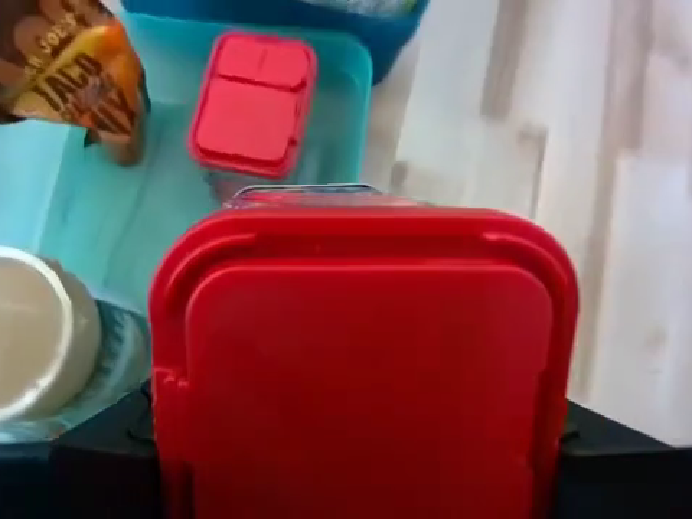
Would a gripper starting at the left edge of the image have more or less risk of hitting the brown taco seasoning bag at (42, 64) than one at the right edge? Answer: more
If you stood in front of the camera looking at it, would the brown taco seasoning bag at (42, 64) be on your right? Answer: yes
